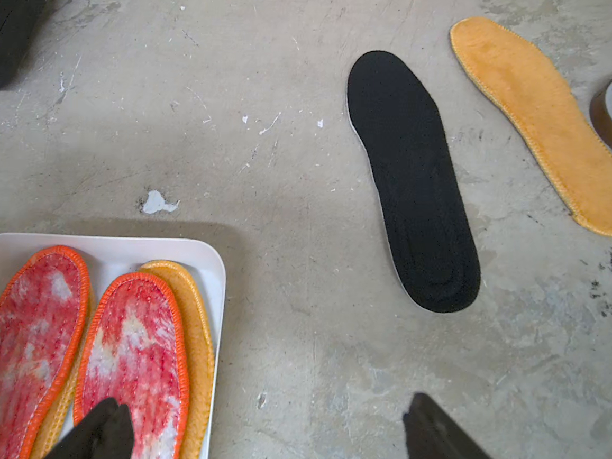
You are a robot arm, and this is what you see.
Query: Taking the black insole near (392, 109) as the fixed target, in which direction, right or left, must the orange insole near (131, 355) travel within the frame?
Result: Right
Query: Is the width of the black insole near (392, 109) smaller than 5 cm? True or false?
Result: False
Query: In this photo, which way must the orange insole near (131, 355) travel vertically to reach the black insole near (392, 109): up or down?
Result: Up
